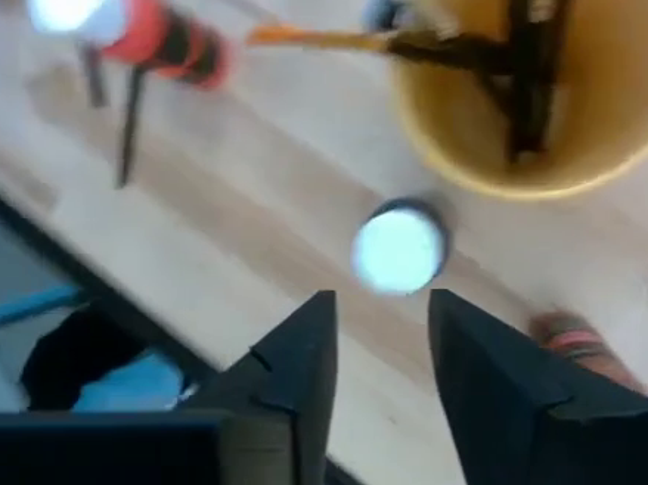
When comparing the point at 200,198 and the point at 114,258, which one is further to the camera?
the point at 114,258

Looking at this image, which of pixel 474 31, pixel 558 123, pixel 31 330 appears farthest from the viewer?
pixel 31 330

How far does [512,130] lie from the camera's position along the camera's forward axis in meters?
0.201

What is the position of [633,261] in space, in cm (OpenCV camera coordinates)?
(14.6, 0.9, 21.8)

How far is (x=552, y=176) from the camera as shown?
0.150 m

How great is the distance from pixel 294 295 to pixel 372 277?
120 millimetres

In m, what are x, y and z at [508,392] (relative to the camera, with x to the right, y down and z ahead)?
(0.027, 0.022, 0.068)

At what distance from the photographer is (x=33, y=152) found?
12.03 inches

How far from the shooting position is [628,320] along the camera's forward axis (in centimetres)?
22.2

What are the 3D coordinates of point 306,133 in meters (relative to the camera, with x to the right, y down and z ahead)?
(-0.009, -0.058, 0.254)

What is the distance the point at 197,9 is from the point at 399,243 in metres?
0.194

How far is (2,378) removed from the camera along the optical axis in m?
0.410

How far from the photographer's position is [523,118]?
0.190 m

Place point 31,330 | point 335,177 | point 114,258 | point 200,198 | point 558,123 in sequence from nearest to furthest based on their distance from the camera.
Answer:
point 558,123
point 335,177
point 200,198
point 114,258
point 31,330

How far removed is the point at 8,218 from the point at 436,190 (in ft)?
0.893

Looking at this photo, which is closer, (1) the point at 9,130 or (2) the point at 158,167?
(2) the point at 158,167

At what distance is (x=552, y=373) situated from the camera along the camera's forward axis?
0.066 metres

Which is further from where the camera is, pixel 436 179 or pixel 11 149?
pixel 11 149

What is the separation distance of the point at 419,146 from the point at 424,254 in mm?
33

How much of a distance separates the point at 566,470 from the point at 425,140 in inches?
4.10

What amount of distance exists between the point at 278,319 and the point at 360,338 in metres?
0.048

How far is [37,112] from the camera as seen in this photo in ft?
0.987

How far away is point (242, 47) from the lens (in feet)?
0.847
